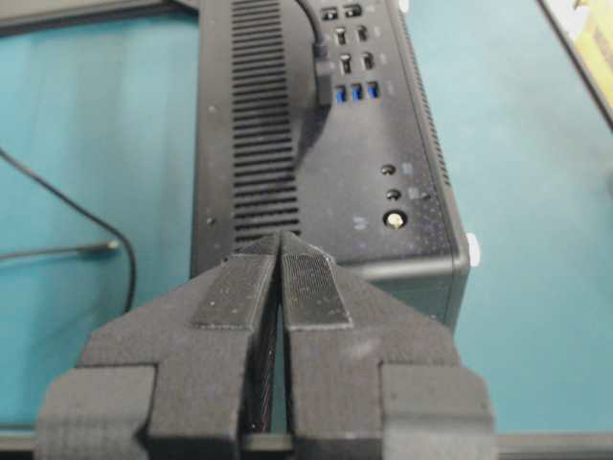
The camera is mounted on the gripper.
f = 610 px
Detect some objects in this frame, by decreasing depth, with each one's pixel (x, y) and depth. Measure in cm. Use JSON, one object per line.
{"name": "black cable", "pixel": [131, 257], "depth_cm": 50.0}
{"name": "black cable", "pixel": [96, 247], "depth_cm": 49.7}
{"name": "black computer case", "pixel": [363, 179], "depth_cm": 27.7}
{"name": "black cable", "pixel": [319, 36], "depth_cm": 27.1}

